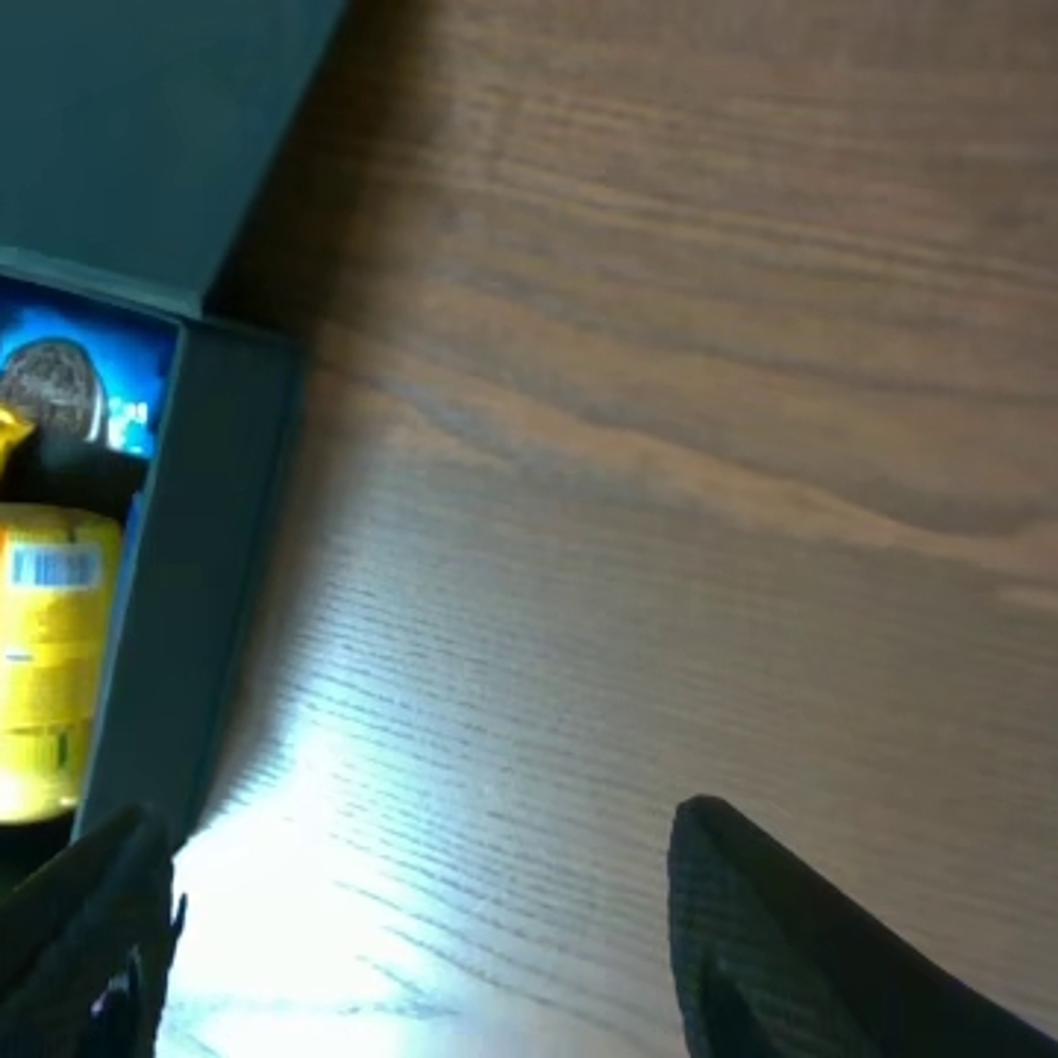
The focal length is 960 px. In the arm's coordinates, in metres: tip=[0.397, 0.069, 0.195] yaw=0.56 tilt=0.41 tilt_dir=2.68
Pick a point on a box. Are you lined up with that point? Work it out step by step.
Box: at (42, 145)
Spot straight below the gripper: (562, 586)
Error right in the image ≈ -0.130 m
Error up in the image ≈ 0.120 m
Image right, in the arm's axes = (cos(yaw), sin(yaw)) = (cos(0.56), sin(0.56)) = (0.847, 0.531)
Image up, in the arm's axes = (-sin(yaw), cos(yaw)) = (-0.531, 0.847)
Move = error right × image right + error up × image up = -0.130 × (0.847, 0.531) + 0.120 × (-0.531, 0.847) = (-0.174, 0.033) m
Goal = tip + move = (0.397, 0.069) + (-0.174, 0.033) = (0.223, 0.102) m
Distance to move = √((-0.174)² + 0.033²) = 0.177 m
Lined up (within 0.02 m)? 0.177 ≥ 0.02, so no
